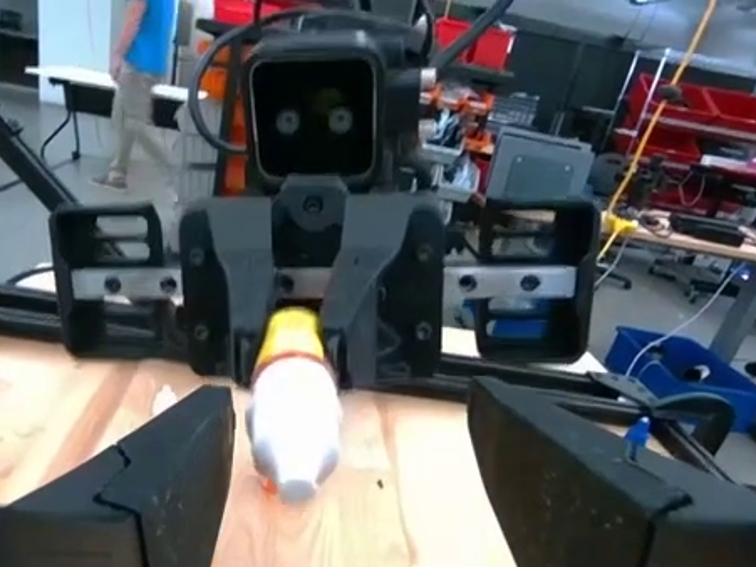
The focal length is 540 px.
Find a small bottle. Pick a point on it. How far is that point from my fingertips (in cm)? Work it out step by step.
Where the fingertips would meet: pixel (354, 396), depth ≈ 10.9 cm
Small bottle: pixel (295, 411), depth ≈ 8.3 cm
Ahead = object depth - fingertip depth = 8.3 - 10.9 = -2.6 cm
Right of the fingertips ≈ -1.2 cm
Down from the fingertips ≈ -0.2 cm
Total distance = √(ahead² + right² + down²) = √((-2.6)² + (-1.2)² + (-0.2)²) = 2.9 cm
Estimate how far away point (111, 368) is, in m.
0.51
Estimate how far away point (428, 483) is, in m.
0.43
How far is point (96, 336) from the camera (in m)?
0.19
